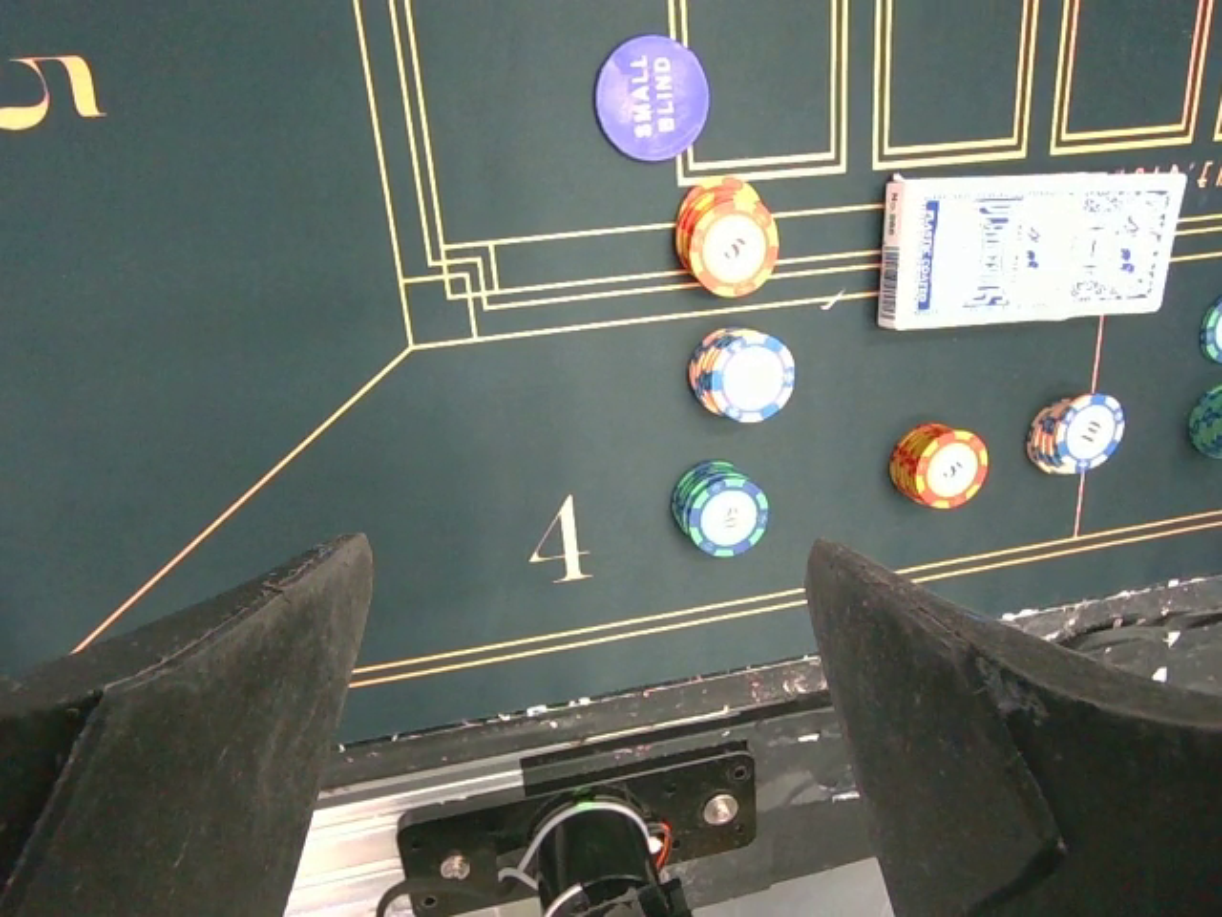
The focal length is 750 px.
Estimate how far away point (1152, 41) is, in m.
0.344
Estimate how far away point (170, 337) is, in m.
0.302
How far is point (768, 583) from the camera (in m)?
0.391
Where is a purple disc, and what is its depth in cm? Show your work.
Pixel: (652, 94)
Edge pixels: (596, 98), (709, 98)
Span in the image = 709 - 596 = 113 px
True span ≈ 4.8 cm
Distance = focal length * true span / span in the image = 750 * 4.8 / 113 = 31.9 cm
